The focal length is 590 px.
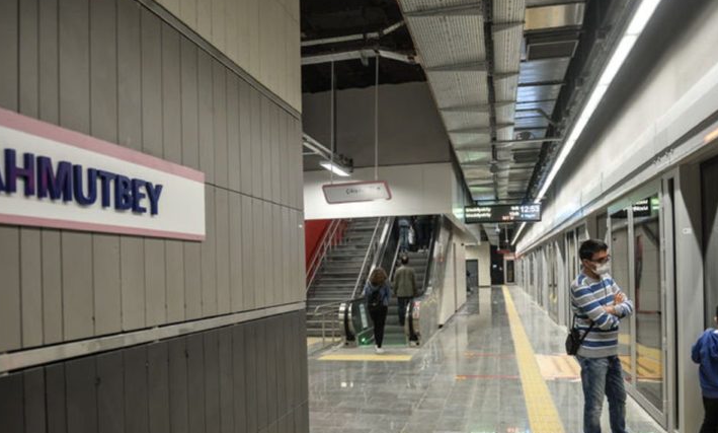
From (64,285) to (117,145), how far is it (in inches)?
23.4

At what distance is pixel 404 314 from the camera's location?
1108 centimetres

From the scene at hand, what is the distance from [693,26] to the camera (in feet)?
13.6

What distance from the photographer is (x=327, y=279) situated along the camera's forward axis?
1439 cm

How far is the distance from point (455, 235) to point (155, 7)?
1563 cm

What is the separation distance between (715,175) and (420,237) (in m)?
14.6

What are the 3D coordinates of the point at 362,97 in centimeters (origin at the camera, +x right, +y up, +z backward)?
(6, 234, -1167)

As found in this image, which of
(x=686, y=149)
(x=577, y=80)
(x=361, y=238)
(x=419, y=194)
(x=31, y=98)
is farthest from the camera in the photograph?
(x=361, y=238)

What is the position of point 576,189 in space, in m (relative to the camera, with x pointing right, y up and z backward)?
(3.95, 0.50, -10.76)

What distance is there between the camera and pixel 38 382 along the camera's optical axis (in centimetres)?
189

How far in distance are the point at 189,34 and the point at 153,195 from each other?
89 cm

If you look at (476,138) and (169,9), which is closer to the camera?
(169,9)

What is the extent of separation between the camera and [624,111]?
6621 mm

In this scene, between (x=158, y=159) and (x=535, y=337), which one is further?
(x=535, y=337)

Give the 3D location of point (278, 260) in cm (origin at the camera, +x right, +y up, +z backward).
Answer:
(-54, -29, -400)

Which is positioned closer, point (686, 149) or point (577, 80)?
point (686, 149)

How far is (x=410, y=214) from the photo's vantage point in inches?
436

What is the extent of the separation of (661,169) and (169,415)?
3.90 meters

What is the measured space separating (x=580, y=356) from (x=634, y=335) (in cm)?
256

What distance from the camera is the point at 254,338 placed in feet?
11.6

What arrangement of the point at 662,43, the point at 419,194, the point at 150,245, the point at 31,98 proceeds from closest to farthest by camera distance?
the point at 31,98 → the point at 150,245 → the point at 662,43 → the point at 419,194

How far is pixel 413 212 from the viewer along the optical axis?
1101 cm

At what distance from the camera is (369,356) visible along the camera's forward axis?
363 inches
